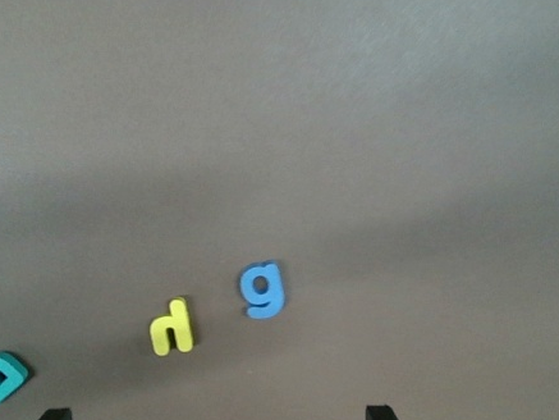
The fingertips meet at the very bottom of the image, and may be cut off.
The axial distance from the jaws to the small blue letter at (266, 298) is 13.3 centimeters.
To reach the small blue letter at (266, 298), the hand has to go right.
